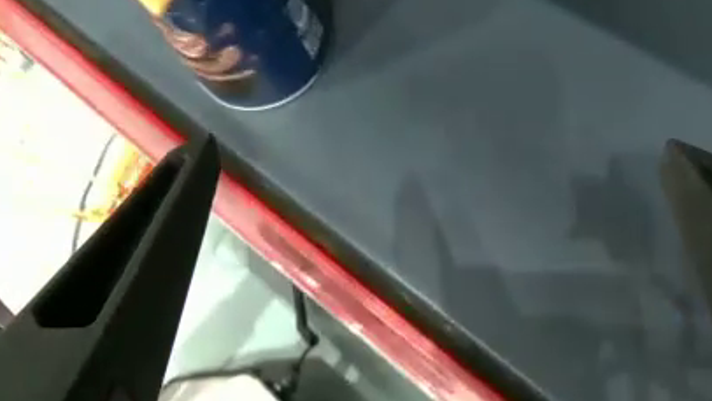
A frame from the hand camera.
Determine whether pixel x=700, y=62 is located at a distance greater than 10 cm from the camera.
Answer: yep
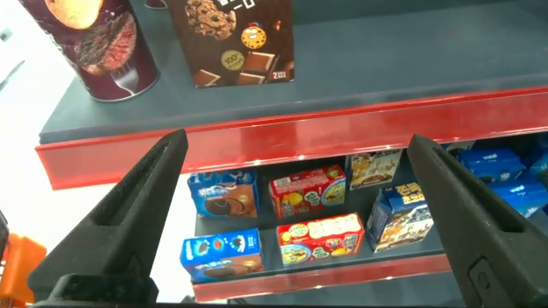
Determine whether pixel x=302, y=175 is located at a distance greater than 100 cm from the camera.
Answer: nope
